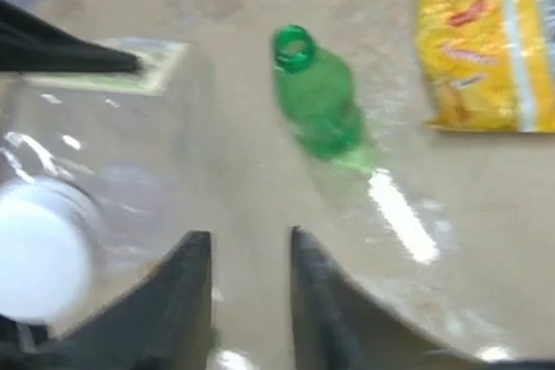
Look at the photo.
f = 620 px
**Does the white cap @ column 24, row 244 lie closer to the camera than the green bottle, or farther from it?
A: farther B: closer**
B: closer

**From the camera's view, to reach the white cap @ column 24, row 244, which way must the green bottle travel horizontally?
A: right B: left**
B: left

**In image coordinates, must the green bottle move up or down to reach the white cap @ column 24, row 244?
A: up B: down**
B: down

